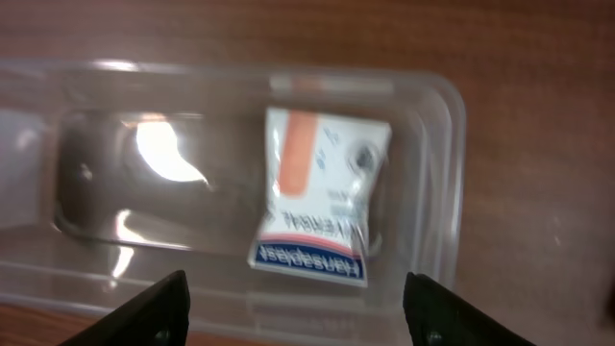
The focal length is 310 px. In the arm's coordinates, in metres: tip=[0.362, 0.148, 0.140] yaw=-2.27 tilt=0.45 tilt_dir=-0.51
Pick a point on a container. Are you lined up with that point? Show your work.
Container: pixel (113, 220)
Spot straight below the gripper: (319, 228)
Offset right in the picture ≈ -0.180 m
Offset up in the picture ≈ -0.006 m, ignoring height (the point only appears above the landing spot because of the viewpoint)
Picture right, in the arm's axes = (cos(yaw), sin(yaw)) = (cos(-2.27), sin(-2.27)) = (-0.644, -0.765)
Picture up, in the arm's axes = (-sin(yaw), cos(yaw)) = (0.765, -0.644)
Move = offset right * picture right + offset up * picture up = -0.180 * (-0.644, -0.765) + (-0.006) * (0.765, -0.644) = (0.111, 0.142) m
Goal = tip + move = (0.362, 0.148) + (0.111, 0.142) = (0.473, 0.290) m
Distance to move = sqrt(0.111^2 + 0.142^2) = 0.180 m
Lined up (within 0.02 m)? 0.180 >= 0.02, so no
